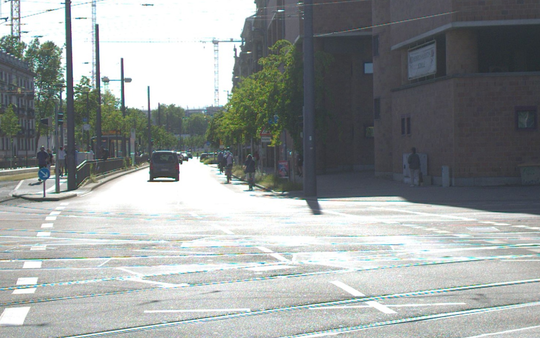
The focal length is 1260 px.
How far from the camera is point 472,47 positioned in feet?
171

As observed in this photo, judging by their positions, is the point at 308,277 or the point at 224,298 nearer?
the point at 224,298

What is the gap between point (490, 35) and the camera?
52.5m

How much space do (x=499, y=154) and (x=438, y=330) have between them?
4050cm

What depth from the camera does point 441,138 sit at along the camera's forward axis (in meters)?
55.1

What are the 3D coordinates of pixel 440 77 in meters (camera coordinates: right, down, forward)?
(8.26, -4.38, 61.20)

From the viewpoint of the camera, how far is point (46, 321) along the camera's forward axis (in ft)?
39.4

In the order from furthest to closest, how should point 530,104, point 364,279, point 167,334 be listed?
1. point 530,104
2. point 364,279
3. point 167,334

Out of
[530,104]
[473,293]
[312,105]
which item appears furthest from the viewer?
[312,105]

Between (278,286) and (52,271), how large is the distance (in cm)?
386

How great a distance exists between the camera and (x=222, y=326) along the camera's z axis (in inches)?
456

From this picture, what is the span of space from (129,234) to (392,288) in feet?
36.1

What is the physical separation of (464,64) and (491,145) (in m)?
3.83

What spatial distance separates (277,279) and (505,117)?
36336 millimetres

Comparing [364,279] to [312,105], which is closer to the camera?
[364,279]

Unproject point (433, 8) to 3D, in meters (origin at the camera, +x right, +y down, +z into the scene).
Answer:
(7.26, -7.08, 56.16)

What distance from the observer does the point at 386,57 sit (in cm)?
6711

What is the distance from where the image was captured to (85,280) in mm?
15964

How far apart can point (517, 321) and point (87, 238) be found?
13423mm

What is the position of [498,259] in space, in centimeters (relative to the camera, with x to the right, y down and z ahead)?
(317, 124, 1753)

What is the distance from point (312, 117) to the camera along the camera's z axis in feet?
180

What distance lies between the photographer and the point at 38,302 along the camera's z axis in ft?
45.4

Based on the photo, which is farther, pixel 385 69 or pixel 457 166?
pixel 385 69
